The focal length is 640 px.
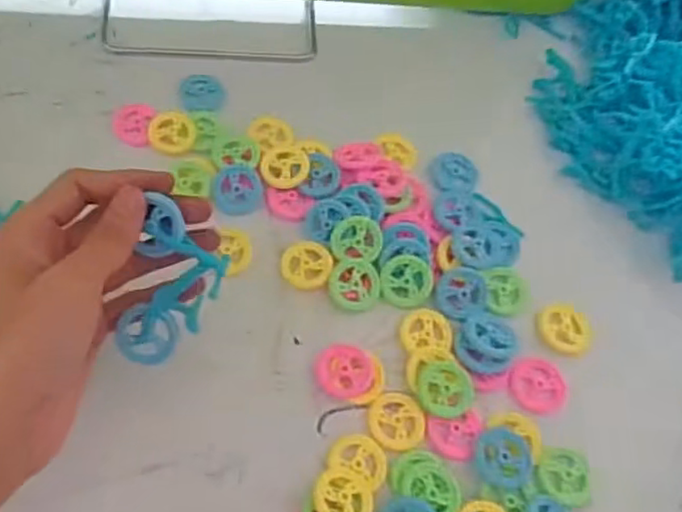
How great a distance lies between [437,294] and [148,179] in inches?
7.48

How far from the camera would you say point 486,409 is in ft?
1.214

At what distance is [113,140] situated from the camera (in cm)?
38.3

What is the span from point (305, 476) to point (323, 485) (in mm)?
14

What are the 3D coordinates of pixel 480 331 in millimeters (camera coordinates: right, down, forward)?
(74, 42, 379)

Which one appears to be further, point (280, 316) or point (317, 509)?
point (280, 316)

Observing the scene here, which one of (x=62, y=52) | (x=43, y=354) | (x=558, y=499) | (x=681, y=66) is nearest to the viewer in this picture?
(x=43, y=354)

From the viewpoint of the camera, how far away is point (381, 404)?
0.355m

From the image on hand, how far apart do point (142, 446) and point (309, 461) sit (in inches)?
3.44

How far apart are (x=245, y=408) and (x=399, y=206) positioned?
15.1 cm

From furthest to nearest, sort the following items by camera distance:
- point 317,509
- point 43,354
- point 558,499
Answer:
point 558,499 → point 317,509 → point 43,354

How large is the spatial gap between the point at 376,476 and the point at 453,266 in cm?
12.7

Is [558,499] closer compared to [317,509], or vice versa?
[317,509]

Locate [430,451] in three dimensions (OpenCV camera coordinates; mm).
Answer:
(43, 101, 350)

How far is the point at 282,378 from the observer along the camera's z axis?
35.2cm

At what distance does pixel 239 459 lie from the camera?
33.1 cm

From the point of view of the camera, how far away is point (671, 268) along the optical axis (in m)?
0.441

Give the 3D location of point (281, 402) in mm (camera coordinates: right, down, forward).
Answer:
(-34, 79, 346)

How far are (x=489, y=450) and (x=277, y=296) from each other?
0.448ft

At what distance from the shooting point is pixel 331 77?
601 millimetres

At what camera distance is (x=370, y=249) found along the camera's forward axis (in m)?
0.382

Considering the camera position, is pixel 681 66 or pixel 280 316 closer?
pixel 280 316

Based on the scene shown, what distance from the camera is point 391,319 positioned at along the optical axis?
0.380 metres
